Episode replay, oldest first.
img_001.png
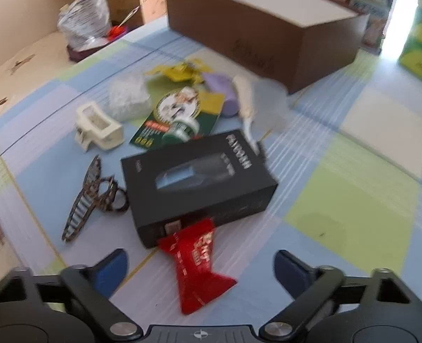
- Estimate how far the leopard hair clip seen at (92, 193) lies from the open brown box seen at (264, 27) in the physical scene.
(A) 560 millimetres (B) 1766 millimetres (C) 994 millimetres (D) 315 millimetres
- D
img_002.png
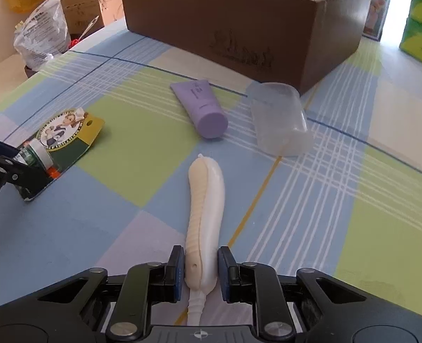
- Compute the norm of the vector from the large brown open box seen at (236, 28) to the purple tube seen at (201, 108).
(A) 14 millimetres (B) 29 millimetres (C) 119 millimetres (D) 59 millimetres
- C
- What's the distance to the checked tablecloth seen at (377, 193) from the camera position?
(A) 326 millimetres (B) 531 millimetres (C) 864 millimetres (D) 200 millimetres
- D
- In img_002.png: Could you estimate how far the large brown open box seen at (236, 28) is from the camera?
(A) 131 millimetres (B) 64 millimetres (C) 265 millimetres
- C
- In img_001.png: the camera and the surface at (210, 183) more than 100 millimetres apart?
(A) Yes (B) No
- A
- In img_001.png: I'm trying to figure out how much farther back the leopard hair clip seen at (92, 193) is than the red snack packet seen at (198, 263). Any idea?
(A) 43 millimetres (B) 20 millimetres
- A
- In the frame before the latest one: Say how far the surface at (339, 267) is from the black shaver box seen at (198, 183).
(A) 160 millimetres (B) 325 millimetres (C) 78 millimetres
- A
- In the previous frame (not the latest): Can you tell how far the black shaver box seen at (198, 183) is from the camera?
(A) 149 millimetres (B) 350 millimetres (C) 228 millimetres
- C
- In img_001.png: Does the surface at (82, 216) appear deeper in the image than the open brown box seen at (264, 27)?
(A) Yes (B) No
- B
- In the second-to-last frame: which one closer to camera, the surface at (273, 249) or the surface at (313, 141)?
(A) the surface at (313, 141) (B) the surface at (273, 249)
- B
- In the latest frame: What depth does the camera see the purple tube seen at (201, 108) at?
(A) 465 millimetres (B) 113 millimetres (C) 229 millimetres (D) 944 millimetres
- C
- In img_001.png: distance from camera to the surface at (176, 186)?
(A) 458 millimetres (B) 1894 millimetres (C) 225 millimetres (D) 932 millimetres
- C
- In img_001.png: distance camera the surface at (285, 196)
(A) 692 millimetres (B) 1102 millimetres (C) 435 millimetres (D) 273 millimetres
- D
